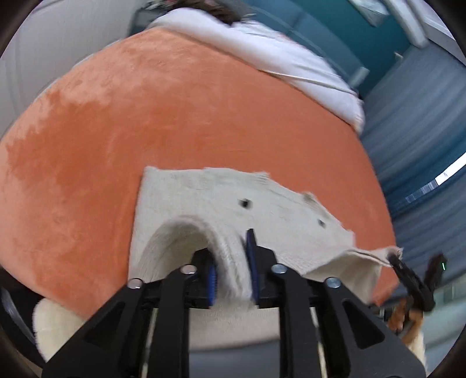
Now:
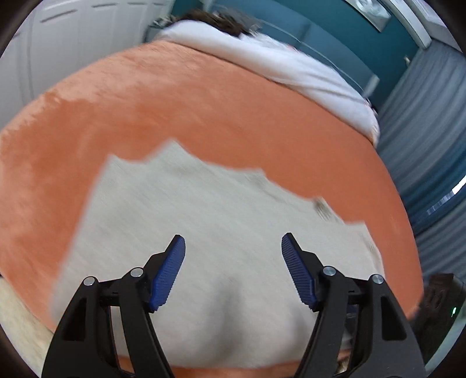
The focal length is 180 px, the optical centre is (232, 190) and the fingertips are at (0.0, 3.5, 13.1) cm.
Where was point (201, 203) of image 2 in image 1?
[224, 204]
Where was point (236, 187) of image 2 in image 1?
[246, 187]
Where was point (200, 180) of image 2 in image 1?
[223, 184]
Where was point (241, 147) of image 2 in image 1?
[246, 148]
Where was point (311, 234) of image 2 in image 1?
[303, 225]
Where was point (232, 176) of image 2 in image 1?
[243, 177]
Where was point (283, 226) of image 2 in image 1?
[282, 219]
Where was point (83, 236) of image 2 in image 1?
[139, 244]
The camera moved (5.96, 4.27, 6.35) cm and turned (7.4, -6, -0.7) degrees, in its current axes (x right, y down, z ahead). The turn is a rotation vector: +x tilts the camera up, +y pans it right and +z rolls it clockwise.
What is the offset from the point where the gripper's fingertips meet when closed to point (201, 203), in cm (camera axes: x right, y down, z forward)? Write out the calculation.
Same point in image 1: (224, 204)
Lens distortion: small
With the camera's turn undone = (224, 204) rotated by (-7.4, 6, 0.7) degrees = (243, 228)
Parallax in x = 243 - 201 = 42 px
Pixels from centre = 243 - 232 = 11 px
Depth = (focal length * move right - pixels from centre * move ahead) / parallax = (180 * 5.96 - 11 * 6.35) / 42 = (1072.8 - 69.85) / 42 = 1002.95 / 42 = 23.9 cm
Right of the camera = (x - centre x) * depth / focal length = (201 - 232) * 23.9 / 180 = -4.1 cm
Down from the camera = (y - centre y) * depth / focal length = (203 - 190) * 23.9 / 180 = 1.7 cm
Offset = (right, down, depth) - fingertips = (-4.1, 1.7, 23.9) - (0.0, 3.5, 13.1) = (-4.1, -1.8, 10.8) cm
Between the fingers? no
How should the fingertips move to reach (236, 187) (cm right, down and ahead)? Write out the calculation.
Same point in image 1: (246, 187)
Lens distortion: small
With the camera's turn undone = (246, 187) rotated by (-7.4, 6, 0.7) degrees = (265, 211)
Parallax in x = 265 - 236 = 29 px
Pixels from centre = 265 - 232 = 33 px
Depth = (focal length * move right - pixels from centre * move ahead) / parallax = (180 * 5.96 - 33 * 6.35) / 29 = (1072.8 - 209.55) / 29 = 863.25 / 29 = 29.8 cm
Right of the camera = (x - centre x) * depth / focal length = (236 - 232) * 29.8 / 180 = 0.7 cm
Down from the camera = (y - centre y) * depth / focal length = (187 - 190) * 29.8 / 180 = -0.5 cm
Offset = (right, down, depth) - fingertips = (0.7, -0.5, 29.8) - (0.0, 3.5, 13.1) = (0.7, -4.0, 16.7) cm
Between the fingers? no
